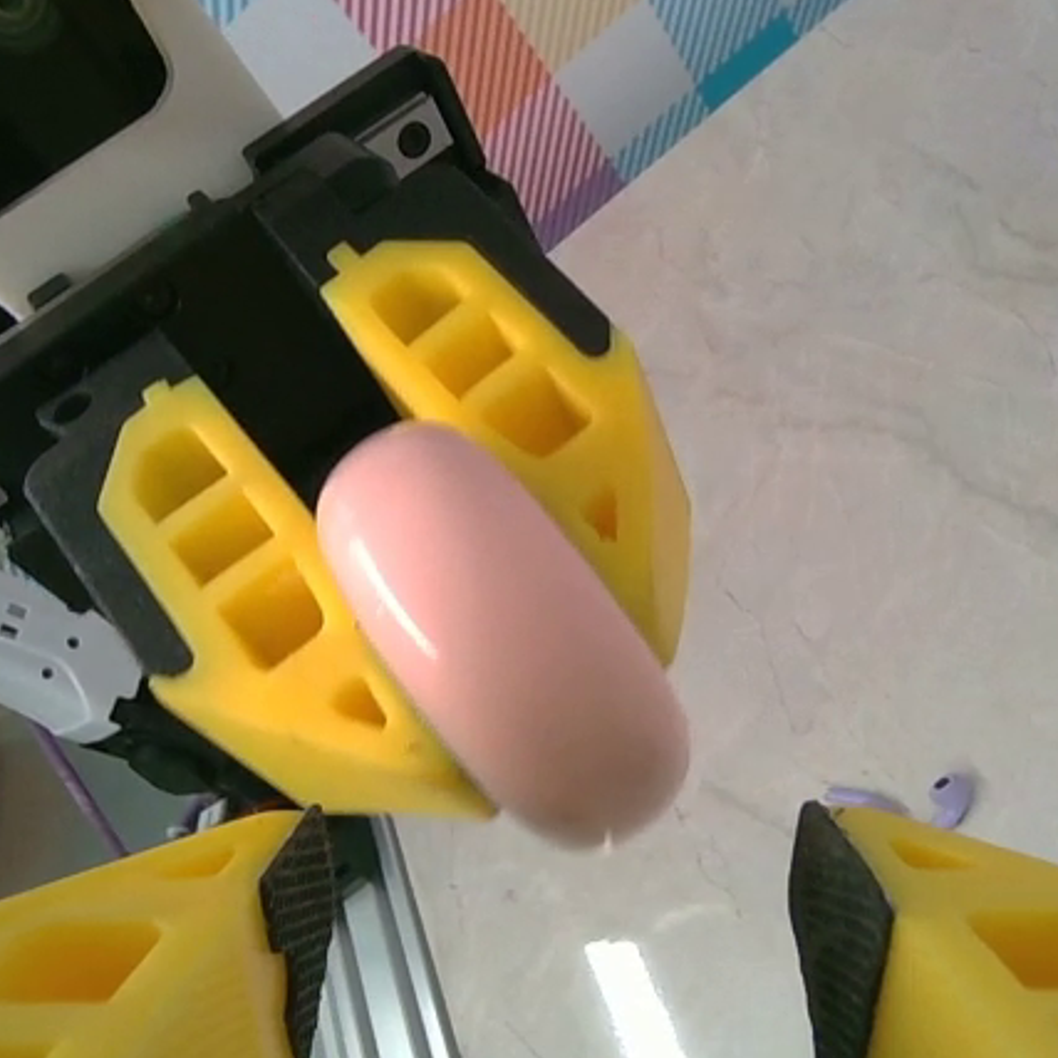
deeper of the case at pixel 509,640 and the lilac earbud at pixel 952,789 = lilac earbud
